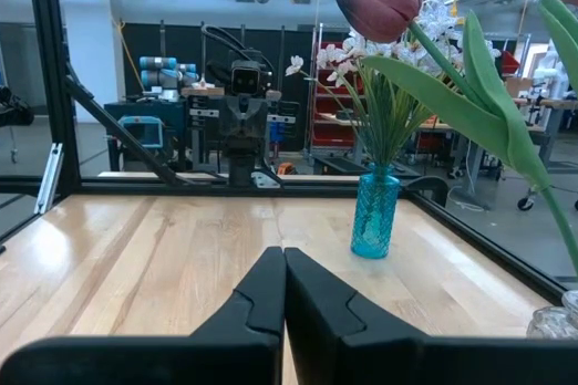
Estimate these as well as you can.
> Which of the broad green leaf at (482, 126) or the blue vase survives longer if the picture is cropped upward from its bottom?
the broad green leaf
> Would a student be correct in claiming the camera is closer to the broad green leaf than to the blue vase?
yes
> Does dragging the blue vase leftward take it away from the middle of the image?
no
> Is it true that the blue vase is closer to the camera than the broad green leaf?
no
